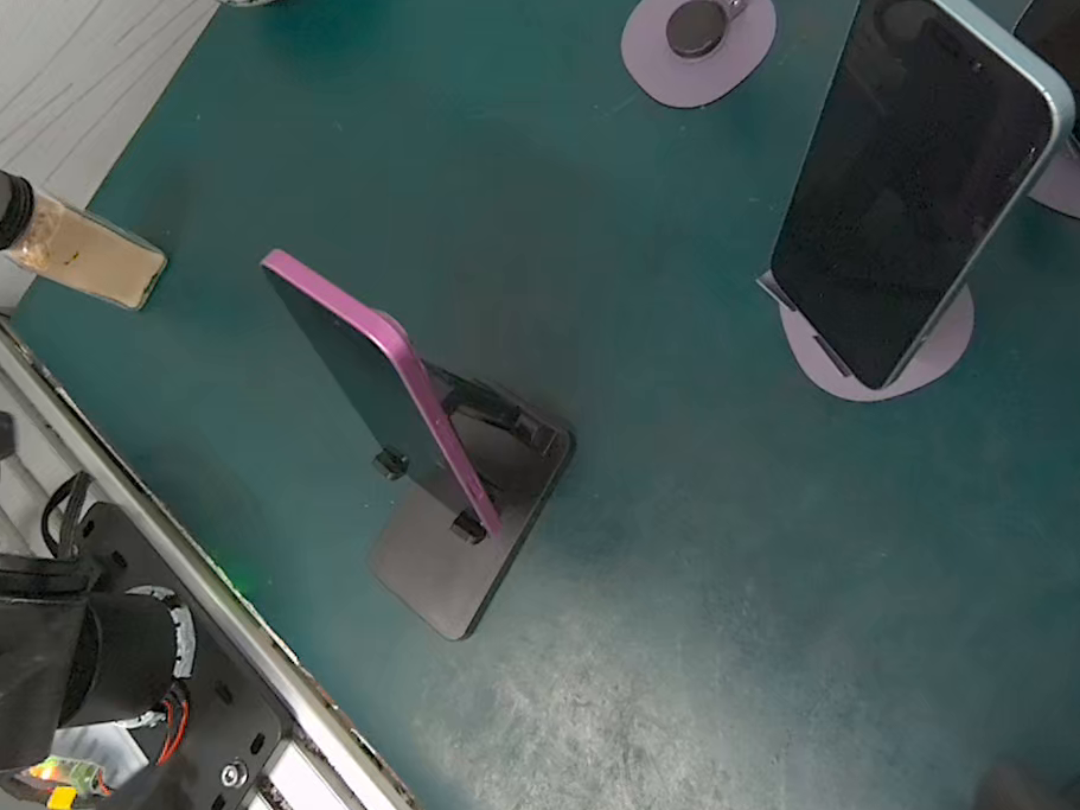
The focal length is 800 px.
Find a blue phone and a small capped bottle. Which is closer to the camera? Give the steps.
Blue phone: pixel (905, 185), depth ≈ 25.9 cm
Small capped bottle: pixel (61, 240), depth ≈ 48.1 cm
Depths: 25.9 < 48.1
Closer: blue phone
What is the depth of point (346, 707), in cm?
41.8
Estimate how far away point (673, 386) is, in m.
0.405
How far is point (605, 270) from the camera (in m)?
0.436
